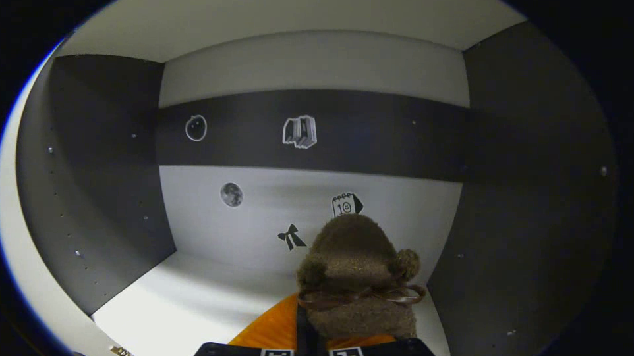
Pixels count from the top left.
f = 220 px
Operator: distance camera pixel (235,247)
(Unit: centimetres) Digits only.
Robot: 32.3
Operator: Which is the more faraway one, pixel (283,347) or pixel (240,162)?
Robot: pixel (240,162)
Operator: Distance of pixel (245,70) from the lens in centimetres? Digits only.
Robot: 26.4
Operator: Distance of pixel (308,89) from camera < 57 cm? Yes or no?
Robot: Yes.
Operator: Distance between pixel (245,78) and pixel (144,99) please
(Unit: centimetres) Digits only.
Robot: 19.2
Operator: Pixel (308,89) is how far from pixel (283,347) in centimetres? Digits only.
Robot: 29.6
